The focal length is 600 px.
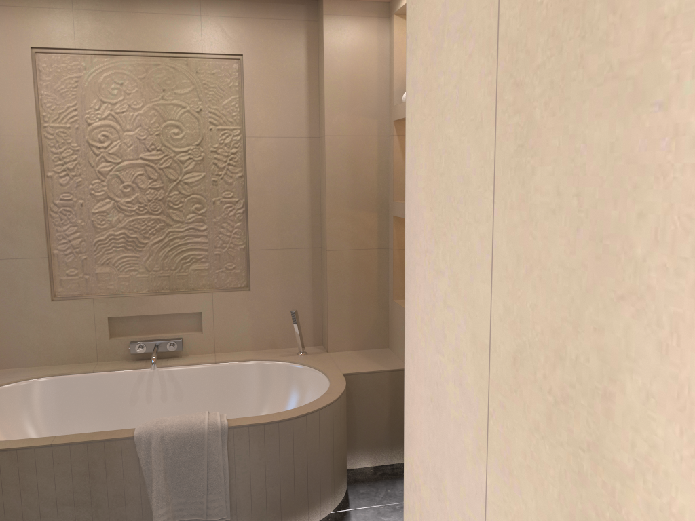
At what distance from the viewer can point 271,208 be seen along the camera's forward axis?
136 inches

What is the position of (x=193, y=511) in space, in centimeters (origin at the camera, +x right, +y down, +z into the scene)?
(-63, 103, 247)

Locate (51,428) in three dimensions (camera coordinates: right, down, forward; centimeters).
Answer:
(-153, 87, 311)

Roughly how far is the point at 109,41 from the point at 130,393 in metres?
1.86

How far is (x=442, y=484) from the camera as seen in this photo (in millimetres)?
563

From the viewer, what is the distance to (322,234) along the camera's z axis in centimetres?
353

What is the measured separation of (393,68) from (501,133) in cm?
302

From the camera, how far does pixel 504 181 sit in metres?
0.42

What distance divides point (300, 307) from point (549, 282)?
10.7ft

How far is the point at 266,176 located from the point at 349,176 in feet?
1.55

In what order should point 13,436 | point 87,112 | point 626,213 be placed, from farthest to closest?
point 87,112
point 13,436
point 626,213

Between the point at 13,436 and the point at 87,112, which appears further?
the point at 87,112

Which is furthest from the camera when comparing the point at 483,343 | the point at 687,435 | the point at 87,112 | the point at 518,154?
the point at 87,112

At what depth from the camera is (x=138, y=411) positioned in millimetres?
3213

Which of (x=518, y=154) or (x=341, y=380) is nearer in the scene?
(x=518, y=154)

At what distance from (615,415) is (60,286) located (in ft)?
11.2

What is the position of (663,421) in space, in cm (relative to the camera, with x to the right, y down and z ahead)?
(15, 8, 28)

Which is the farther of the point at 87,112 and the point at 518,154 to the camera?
the point at 87,112

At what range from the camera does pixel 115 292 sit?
3.36 metres

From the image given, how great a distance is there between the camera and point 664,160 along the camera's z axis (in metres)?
0.27

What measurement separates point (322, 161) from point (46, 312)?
1720mm

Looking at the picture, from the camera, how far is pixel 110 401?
126 inches

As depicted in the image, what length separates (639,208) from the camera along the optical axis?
29 cm
